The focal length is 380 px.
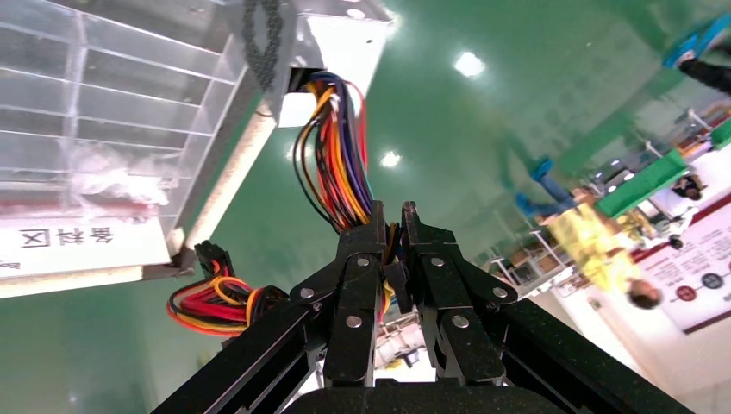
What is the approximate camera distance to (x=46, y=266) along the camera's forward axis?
15.54 inches

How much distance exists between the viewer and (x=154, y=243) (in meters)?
0.488

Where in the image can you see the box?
[332,39]

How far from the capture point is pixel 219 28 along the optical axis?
37.3 cm
